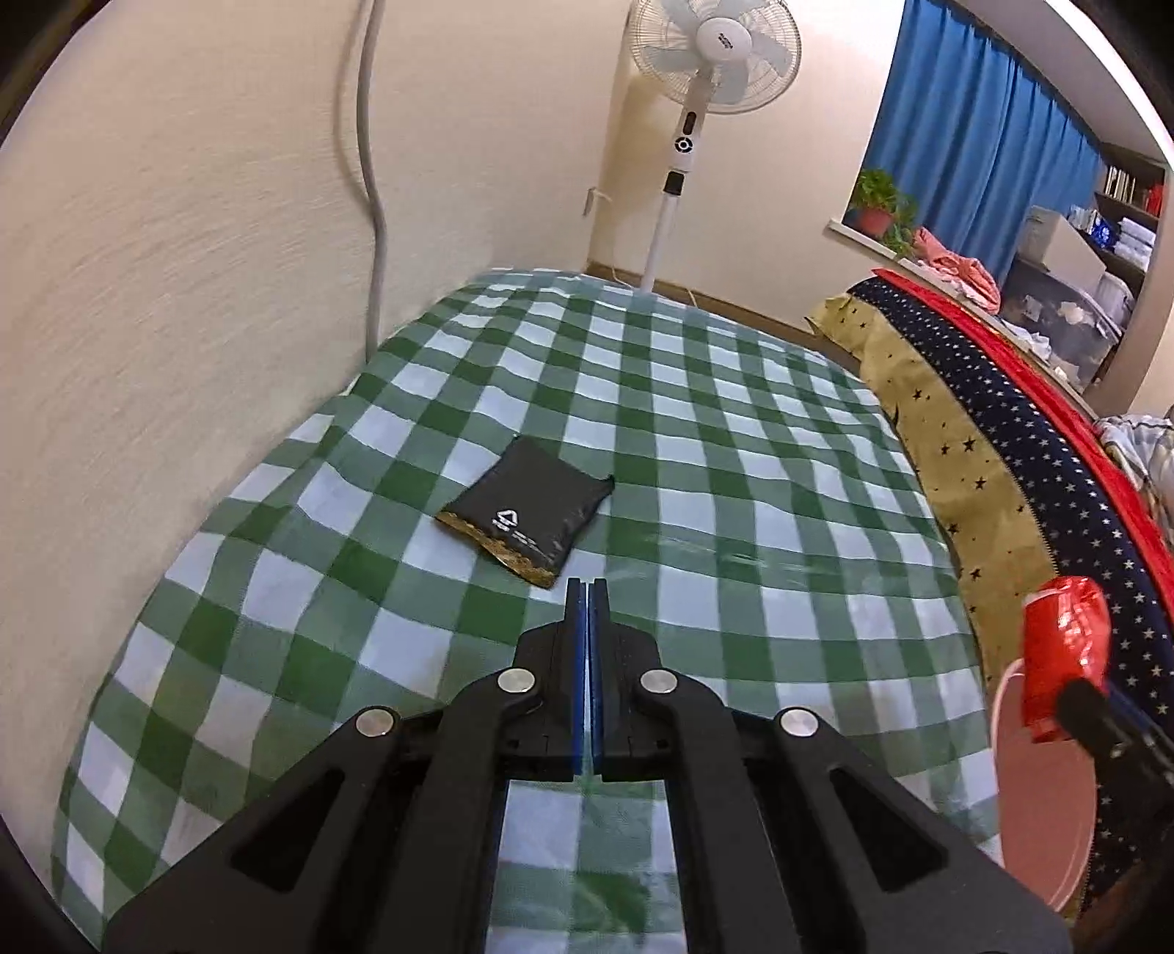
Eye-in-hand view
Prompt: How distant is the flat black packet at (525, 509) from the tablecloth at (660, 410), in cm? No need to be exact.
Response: 15 centimeters

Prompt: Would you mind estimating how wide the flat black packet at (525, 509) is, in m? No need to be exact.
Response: 0.06 meters

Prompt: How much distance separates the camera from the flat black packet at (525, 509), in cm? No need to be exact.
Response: 22 centimeters

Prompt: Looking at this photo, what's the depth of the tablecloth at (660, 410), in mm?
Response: 329 millimeters

